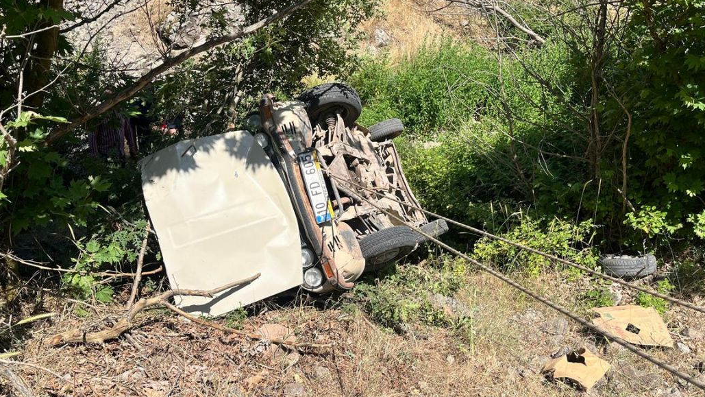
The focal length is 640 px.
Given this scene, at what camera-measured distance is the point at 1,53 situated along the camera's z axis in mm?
4879

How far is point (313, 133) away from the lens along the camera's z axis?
5.94m

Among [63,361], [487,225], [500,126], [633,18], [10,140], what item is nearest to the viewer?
[10,140]

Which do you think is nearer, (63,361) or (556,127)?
(63,361)

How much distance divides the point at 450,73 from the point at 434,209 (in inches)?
144

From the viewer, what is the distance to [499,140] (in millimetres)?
7447

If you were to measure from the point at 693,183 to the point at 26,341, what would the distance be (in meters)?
5.37

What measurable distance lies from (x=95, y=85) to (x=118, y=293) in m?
1.90

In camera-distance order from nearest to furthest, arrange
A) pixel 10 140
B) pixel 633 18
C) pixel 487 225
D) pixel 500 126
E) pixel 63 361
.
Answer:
pixel 10 140 < pixel 63 361 < pixel 633 18 < pixel 487 225 < pixel 500 126

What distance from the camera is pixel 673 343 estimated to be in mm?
5088

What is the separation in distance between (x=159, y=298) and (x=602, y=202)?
3.98 metres

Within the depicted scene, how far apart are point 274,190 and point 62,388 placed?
2.03 meters

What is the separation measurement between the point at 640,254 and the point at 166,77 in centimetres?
494

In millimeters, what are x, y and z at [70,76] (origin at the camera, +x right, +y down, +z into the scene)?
(-2380, -1029, 5431)

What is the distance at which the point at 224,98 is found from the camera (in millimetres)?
7106

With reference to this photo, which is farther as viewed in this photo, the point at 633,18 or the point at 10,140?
the point at 633,18

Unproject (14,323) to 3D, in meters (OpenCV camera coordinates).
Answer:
(-2.38, 0.88, 4.57)

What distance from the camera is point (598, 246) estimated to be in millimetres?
6146

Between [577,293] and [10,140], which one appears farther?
[577,293]

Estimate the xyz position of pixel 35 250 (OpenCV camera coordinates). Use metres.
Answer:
(-2.59, 0.43, 5.31)

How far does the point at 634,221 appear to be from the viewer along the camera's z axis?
5.71 metres

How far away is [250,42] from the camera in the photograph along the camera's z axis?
259 inches

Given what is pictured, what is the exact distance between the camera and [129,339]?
4667 mm
